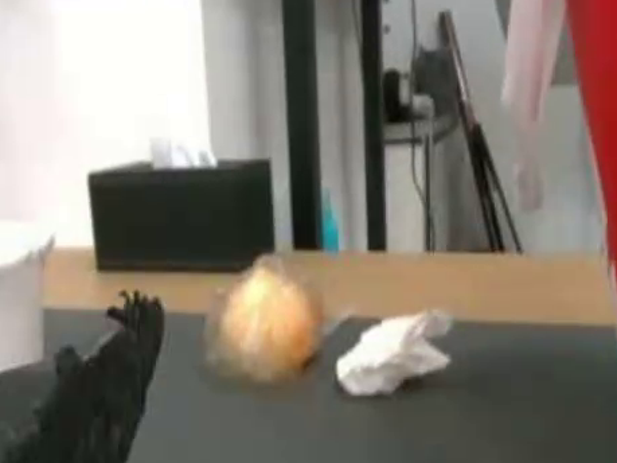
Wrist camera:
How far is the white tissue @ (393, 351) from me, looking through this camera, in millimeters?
462 millimeters
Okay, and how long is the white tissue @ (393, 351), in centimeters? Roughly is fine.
10 centimeters
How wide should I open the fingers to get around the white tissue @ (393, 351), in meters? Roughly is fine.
0.04 meters
